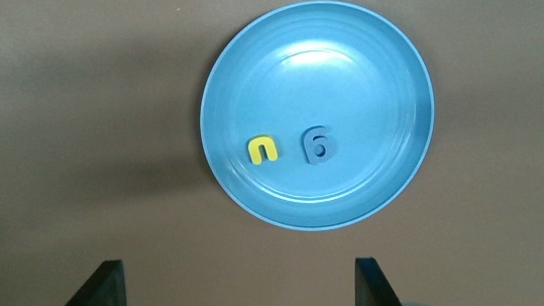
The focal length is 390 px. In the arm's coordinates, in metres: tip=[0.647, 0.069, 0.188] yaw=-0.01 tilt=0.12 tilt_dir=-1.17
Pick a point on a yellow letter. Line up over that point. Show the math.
Yellow letter: pixel (262, 140)
Spot straight below the gripper: (241, 142)
Gap right in the picture ≈ 0.019 m
Gap up in the picture ≈ 0.002 m
Picture right, in the arm's axes = (cos(yaw), sin(yaw)) = (cos(-0.01), sin(-0.01)) = (1.000, -0.010)
Picture up, in the arm's axes = (-sin(yaw), cos(yaw)) = (0.010, 1.000)
Move = gap right * picture right + gap up * picture up = 0.019 * (1.000, -0.010) + 0.002 * (0.010, 1.000) = (0.019, 0.002) m
Goal = tip + move = (0.647, 0.069) + (0.019, 0.002) = (0.666, 0.071) m
Distance to move = sqrt(0.019^2 + 0.002^2) = 0.019 m
Lined up before the move (within 0.02 m)? 0.019 < 0.02, so yes
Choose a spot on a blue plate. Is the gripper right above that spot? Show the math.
Blue plate: pixel (317, 119)
Spot straight below the gripper: (241, 142)
Gap right in the picture ≈ 0.068 m
Gap up in the picture ≈ 0.019 m
Picture right, in the arm's axes = (cos(yaw), sin(yaw)) = (cos(-0.01), sin(-0.01)) = (1.000, -0.010)
Picture up, in the arm's axes = (-sin(yaw), cos(yaw)) = (0.010, 1.000)
Move = gap right * picture right + gap up * picture up = 0.068 * (1.000, -0.010) + 0.019 * (0.010, 1.000) = (0.068, 0.018) m
Goal = tip + move = (0.647, 0.069) + (0.068, 0.018) = (0.715, 0.087) m
Distance to move = sqrt(0.068^2 + 0.018^2) = 0.070 m
Lined up (within 0.02 m)? 0.070 >= 0.02, so no
